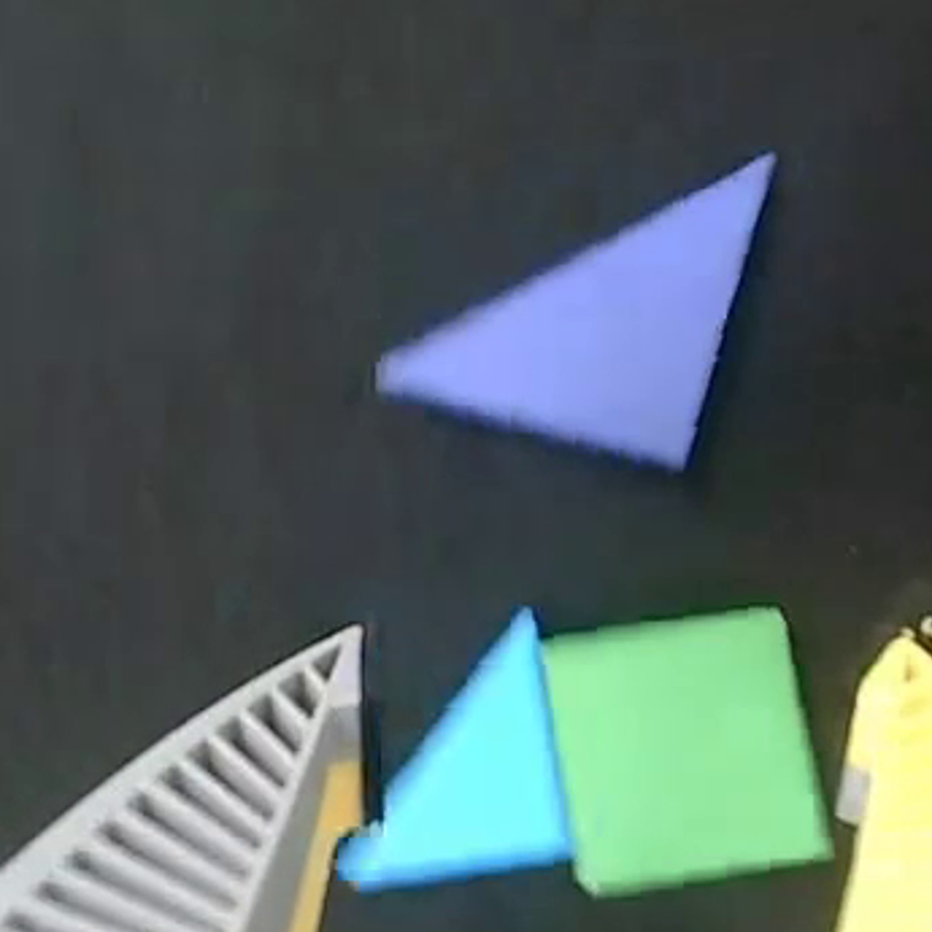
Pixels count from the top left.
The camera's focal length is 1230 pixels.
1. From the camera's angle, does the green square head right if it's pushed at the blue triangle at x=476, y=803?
no
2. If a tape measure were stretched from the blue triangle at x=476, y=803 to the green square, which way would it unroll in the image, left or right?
right
